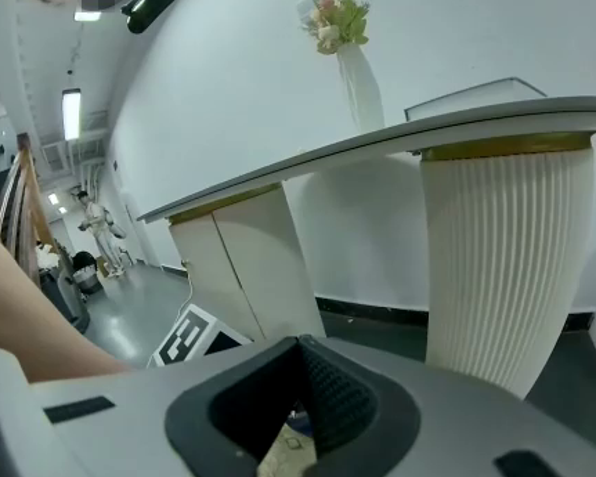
Depth comparison between pixel column 221, row 344 and pixel column 314, row 266: which is farther?
pixel column 314, row 266
For the log: distance between pixel column 168, row 83 and pixel column 239, row 378? Round it.
181 centimeters
Pixel column 262, row 227 and pixel column 122, row 273: which is further from the camera?
pixel column 122, row 273
